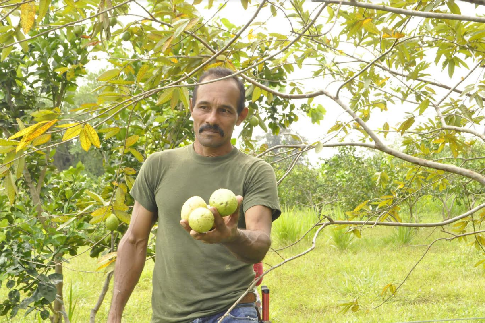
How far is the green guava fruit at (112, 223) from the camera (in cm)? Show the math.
Opposite edges: (112, 213), (112, 231)
True size ≈ 8.3 cm
Size in the image = 231 - 213 = 18 px
Focal length ≈ 490 px
Depth = focal length · true size / size in the image = 490 · 8.3 / 18 = 225.9 cm
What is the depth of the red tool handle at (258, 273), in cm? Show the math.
Opposite edges: (256, 263), (259, 285)
True size ≈ 11.4 cm
Size in the image = √((259 - 256)² + (285 - 263)²) = 22 px
Depth = focal length · true size / size in the image = 490 · 11.4 / 22 = 253.9 cm
